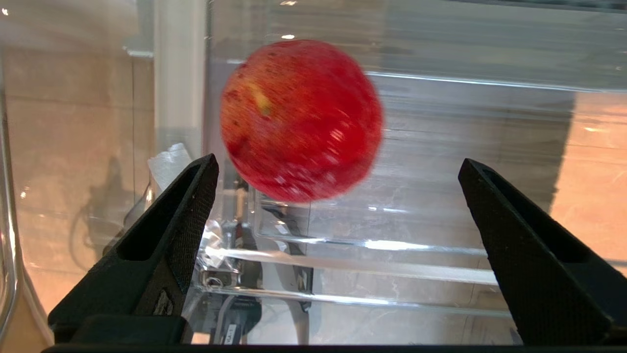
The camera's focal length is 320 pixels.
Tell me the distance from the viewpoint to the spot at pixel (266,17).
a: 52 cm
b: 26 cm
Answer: b
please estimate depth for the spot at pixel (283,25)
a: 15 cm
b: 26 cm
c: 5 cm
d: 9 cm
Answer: b
